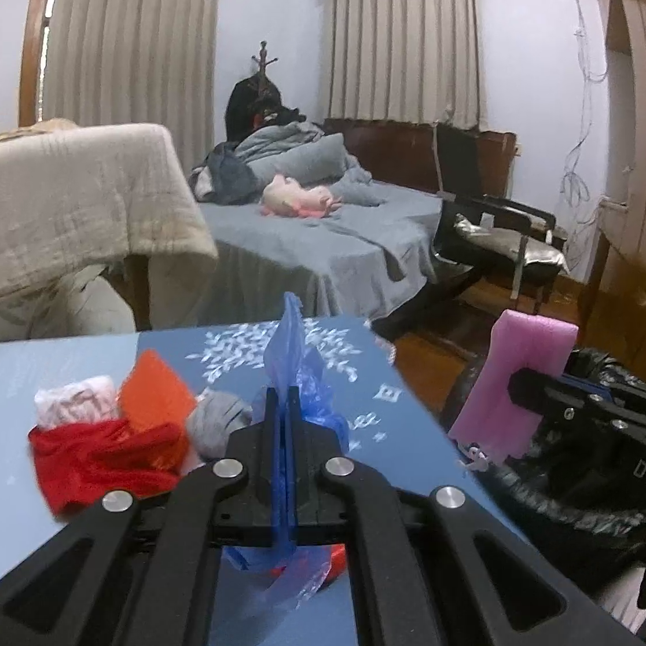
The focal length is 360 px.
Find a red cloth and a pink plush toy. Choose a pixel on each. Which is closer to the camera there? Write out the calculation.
Red cloth: pixel (82, 461), depth ≈ 22.1 cm
Pink plush toy: pixel (285, 197), depth ≈ 130.8 cm
Comparison: 22.1 < 130.8
Answer: red cloth
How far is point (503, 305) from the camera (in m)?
1.774
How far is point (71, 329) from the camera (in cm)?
138.2
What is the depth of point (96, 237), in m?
0.615
